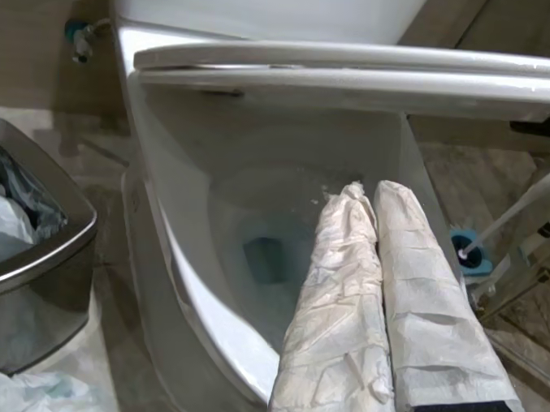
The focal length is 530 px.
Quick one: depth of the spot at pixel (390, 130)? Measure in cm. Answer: 74.5 cm
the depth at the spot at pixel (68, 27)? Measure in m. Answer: 0.957 m
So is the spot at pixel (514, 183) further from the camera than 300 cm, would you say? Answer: no
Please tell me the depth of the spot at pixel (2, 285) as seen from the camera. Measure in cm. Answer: 58.9 cm
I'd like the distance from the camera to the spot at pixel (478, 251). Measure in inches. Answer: 38.1 in
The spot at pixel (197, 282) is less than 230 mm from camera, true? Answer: no
